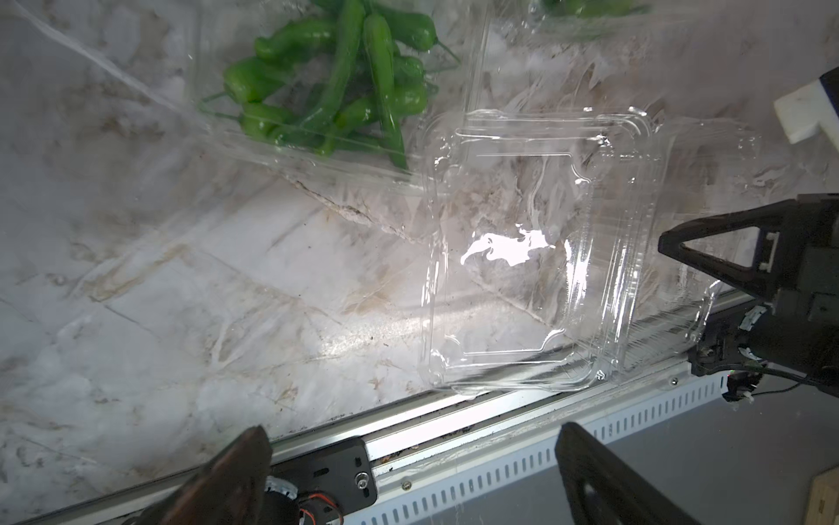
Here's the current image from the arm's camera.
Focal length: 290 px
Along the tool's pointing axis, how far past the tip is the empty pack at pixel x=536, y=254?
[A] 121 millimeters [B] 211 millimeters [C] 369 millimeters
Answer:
[B]
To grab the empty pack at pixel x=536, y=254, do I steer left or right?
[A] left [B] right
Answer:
[B]
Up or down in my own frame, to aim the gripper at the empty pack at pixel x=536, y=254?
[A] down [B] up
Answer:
[A]
